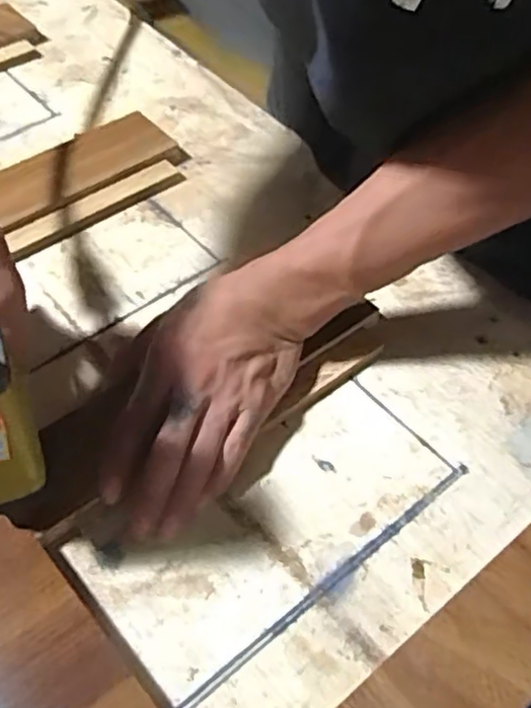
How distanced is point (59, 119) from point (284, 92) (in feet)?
0.671

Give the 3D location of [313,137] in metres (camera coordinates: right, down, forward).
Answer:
(0.039, -0.172, 0.568)

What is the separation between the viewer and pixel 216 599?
0.359 m

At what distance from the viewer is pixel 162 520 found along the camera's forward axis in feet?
1.221

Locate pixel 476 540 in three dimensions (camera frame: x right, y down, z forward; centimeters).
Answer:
(12.3, 11.0, 38.1)

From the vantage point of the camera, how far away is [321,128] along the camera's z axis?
0.558m

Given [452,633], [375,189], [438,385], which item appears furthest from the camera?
[438,385]

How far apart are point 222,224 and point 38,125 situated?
0.684 feet

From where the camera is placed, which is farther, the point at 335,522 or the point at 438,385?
the point at 438,385

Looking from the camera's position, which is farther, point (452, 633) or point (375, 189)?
point (375, 189)

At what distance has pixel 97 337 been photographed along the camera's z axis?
470 millimetres

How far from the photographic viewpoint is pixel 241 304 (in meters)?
0.407

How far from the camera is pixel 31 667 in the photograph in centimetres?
31.6

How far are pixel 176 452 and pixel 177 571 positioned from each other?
0.221 ft

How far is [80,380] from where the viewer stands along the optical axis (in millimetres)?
447

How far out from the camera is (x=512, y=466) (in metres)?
0.415

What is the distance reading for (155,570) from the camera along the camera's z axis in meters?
0.364

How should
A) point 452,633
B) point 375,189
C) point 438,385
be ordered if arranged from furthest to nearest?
point 438,385, point 375,189, point 452,633

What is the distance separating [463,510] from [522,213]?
6.73 inches

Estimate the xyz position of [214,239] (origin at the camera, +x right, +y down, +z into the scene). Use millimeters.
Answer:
(-40, -86, 539)

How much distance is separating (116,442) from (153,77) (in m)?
0.429

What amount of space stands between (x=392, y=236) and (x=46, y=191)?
0.298 metres
